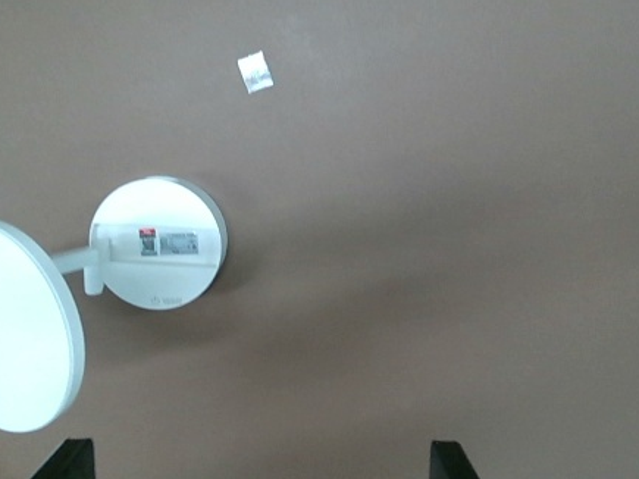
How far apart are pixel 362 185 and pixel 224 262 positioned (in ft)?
0.487

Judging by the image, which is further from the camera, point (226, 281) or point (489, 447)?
point (489, 447)

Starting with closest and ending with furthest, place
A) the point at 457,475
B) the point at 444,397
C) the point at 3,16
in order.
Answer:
the point at 457,475 → the point at 3,16 → the point at 444,397

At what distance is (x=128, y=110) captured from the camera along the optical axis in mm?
512

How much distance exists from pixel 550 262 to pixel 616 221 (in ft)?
0.233

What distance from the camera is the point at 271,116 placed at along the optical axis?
515 mm

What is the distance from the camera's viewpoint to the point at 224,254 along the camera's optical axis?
0.522 metres

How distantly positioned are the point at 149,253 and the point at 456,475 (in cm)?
42.0

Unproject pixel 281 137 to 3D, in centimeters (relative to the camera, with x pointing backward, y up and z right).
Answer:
(-51.9, 9.3, -3.5)

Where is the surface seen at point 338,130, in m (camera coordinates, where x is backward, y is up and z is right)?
(-0.519, 0.100, 0.017)

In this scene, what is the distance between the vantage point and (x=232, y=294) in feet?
1.789

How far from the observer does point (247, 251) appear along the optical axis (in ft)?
1.764

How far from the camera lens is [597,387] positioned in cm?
57.0

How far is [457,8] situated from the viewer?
502 millimetres

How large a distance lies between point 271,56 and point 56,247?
0.887ft

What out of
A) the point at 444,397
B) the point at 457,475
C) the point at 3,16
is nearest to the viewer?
the point at 457,475

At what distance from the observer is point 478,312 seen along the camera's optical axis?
0.553 meters

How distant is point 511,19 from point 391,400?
37.2 centimetres

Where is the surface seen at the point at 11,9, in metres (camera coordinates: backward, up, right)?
(-0.493, 0.205, -0.275)

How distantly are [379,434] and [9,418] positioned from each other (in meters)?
0.369

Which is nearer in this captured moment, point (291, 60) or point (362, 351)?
point (291, 60)

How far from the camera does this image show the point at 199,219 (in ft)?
1.636
